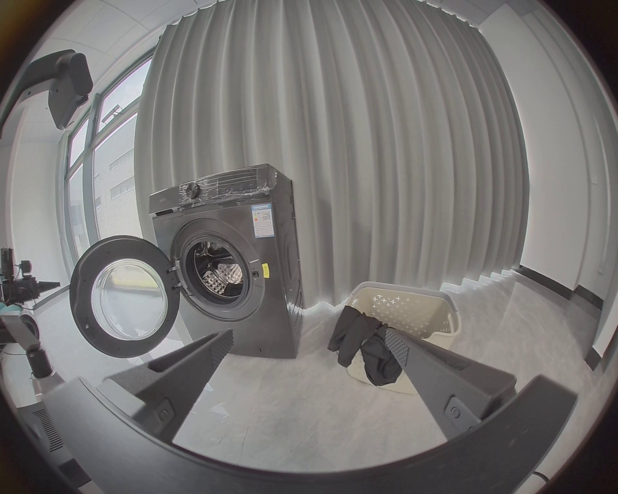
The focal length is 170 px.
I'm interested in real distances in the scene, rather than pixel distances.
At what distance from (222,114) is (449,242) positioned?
5.558 ft

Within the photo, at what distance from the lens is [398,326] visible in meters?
0.660

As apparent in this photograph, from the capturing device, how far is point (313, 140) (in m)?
0.863

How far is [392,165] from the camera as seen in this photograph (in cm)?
85.7

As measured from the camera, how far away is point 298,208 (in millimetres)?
915

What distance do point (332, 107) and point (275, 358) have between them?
135.4 centimetres

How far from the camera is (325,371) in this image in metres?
0.624

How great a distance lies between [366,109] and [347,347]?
3.670 ft

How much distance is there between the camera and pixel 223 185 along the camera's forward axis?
1.650ft

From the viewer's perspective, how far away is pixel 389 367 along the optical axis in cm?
40.9

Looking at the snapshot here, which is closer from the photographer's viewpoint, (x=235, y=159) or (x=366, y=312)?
(x=366, y=312)

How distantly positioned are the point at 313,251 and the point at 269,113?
2.911 ft

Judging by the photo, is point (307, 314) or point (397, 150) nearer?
point (397, 150)

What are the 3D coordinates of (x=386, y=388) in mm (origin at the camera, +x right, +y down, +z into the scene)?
(298, 550, 489)

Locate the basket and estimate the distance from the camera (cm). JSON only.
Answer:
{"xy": [412, 312], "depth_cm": 60.7}

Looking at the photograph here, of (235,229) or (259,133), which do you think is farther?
(259,133)

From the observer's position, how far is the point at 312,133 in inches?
33.60

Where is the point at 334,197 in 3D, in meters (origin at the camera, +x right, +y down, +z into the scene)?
(0.137, -0.273, 0.901)
